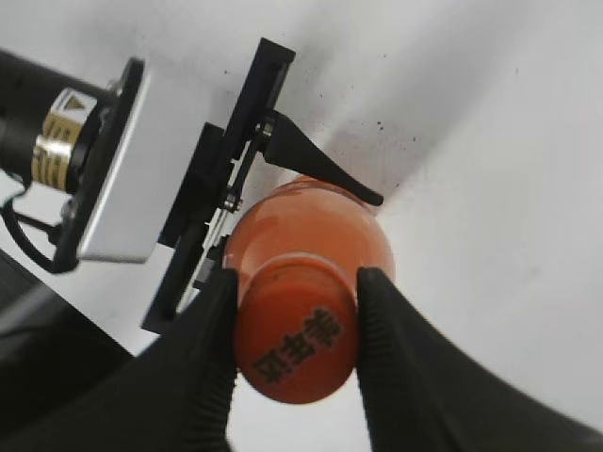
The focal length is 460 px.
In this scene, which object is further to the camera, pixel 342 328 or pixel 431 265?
pixel 431 265

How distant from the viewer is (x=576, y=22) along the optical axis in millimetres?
308

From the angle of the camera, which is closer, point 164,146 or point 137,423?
point 137,423

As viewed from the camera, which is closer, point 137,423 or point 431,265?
point 137,423

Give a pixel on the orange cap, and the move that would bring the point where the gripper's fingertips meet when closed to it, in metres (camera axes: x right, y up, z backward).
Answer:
(297, 341), offset (0.000, -0.004, 0.019)

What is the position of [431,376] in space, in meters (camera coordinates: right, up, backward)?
(0.020, -0.026, -0.073)

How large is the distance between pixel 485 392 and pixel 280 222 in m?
0.090

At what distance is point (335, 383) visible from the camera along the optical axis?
105mm

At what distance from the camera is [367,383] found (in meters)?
0.109

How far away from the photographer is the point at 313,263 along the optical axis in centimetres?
11.2

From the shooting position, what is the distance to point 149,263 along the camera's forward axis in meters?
0.354

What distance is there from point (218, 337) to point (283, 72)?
162 millimetres

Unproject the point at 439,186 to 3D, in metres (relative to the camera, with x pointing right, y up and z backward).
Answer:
(0.097, 0.015, -0.331)

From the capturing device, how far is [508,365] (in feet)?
1.117

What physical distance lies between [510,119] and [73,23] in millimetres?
319

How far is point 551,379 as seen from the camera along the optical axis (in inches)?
13.31

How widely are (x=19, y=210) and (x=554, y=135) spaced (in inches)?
15.53

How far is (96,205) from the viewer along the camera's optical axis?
0.145m
